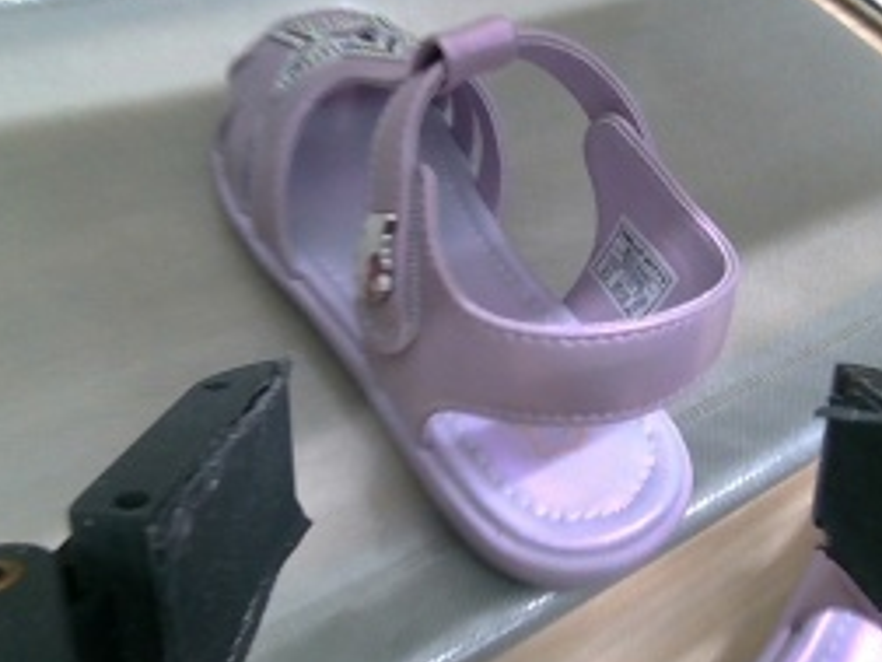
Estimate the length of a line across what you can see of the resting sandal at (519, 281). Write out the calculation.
Actual size ≈ 14.5 cm
Opposite edges: (323, 15), (685, 505)
Apparent size = √((685 - 323)² + (505 - 15)²) = 609 px
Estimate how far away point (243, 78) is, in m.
0.19
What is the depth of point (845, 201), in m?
0.25
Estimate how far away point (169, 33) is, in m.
0.25
